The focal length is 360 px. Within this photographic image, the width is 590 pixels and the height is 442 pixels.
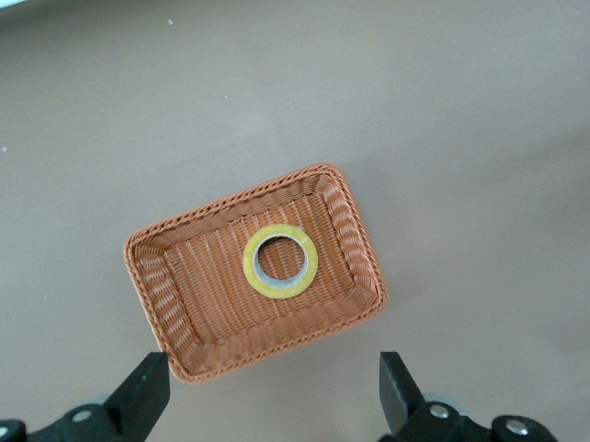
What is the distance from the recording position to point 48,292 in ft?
1.863

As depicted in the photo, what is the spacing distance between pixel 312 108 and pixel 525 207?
0.391 metres

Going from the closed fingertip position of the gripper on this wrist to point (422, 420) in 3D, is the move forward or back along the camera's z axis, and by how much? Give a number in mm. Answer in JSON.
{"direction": "back", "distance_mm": 64}

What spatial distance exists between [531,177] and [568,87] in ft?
0.530

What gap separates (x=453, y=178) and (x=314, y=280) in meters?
0.283

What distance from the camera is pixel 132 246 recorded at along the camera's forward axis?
506mm

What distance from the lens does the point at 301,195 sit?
1.867 feet

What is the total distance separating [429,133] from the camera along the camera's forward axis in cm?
58.3

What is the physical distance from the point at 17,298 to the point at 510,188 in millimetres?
823

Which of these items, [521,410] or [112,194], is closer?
[112,194]

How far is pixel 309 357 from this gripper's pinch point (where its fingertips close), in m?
0.451

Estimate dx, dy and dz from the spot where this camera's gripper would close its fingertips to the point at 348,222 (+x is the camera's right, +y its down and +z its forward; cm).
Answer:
(8.6, -6.6, 37.4)

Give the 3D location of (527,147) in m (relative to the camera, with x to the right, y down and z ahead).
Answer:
(0.383, -0.129, 0.590)

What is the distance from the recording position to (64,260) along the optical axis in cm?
56.7

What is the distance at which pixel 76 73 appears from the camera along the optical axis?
0.559 m

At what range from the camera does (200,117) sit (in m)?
0.569

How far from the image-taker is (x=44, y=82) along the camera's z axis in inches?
21.95

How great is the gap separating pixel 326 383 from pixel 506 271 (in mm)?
354

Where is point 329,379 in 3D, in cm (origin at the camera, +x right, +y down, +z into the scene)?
(5.2, 25.6, 58.9)

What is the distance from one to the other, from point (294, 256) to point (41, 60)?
504 millimetres

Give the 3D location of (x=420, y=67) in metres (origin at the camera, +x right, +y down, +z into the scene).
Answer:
(0.201, -0.257, 0.580)

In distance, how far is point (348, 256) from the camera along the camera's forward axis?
569mm

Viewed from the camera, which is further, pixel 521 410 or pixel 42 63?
pixel 521 410

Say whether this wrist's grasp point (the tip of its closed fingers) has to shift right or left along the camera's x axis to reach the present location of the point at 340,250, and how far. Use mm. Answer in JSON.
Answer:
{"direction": "right", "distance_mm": 79}
